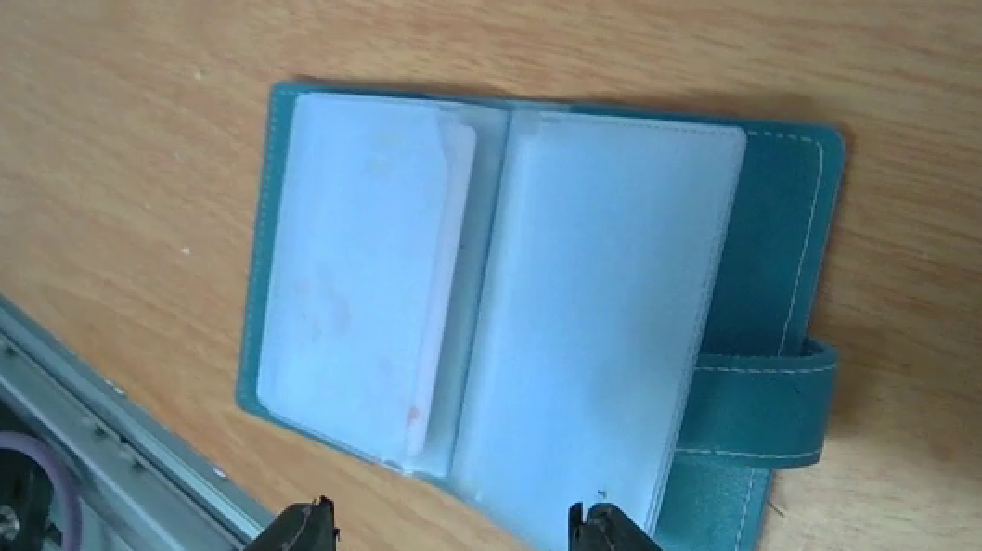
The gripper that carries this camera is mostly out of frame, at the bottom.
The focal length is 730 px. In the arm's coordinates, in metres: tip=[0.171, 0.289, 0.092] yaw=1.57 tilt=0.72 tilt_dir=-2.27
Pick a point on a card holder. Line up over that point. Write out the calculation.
Card holder: at (756, 390)
Spot straight below the gripper: (620, 453)
Error right in the picture: about 0.024 m
Error up in the picture: about 0.013 m
Picture right, in the arm's axes = (cos(yaw), sin(yaw)) = (cos(1.57), sin(1.57)) = (0.001, 1.000)
Picture up, in the arm's axes = (-sin(yaw), cos(yaw)) = (-1.000, 0.001)
Move = error right * picture right + error up * picture up = 0.024 * (0.001, 1.000) + 0.013 * (-1.000, 0.001) = (-0.013, 0.024) m
Target = tip + move = (0.171, 0.289) + (-0.013, 0.024) = (0.158, 0.313) m
Length of the move = sqrt((-0.013)^2 + 0.024^2) = 0.027 m
Lined up before moving (within 0.02 m)? 0.027 >= 0.02, so no
